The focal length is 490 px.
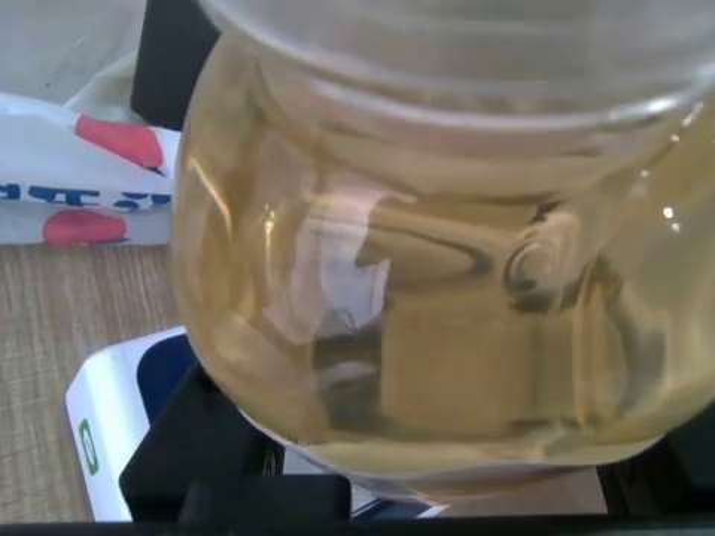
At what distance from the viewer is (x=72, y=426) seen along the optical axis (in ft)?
0.574

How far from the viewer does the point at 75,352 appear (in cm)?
18.6

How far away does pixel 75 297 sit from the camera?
194 millimetres

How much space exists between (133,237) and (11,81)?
0.293ft

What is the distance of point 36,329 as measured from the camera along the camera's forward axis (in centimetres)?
18.3

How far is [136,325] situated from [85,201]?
0.053 metres

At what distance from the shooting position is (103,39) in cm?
24.7

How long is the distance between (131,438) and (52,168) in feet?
0.289

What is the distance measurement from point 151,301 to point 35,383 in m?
0.049

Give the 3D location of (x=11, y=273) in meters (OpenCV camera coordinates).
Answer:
(-0.129, 0.002, 0.187)

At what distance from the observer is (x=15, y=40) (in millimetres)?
226

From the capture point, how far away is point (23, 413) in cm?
17.0

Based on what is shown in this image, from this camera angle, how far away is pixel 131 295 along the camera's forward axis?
205mm

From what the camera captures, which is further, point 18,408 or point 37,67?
point 37,67

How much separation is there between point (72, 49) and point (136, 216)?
0.106m

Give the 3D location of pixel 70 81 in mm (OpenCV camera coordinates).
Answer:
(-132, -87, 230)

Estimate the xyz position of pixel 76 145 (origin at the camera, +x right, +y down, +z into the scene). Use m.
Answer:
(-0.086, -0.038, 0.153)

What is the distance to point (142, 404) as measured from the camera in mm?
138

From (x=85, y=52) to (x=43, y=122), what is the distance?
0.121 metres

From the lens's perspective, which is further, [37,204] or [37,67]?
[37,67]
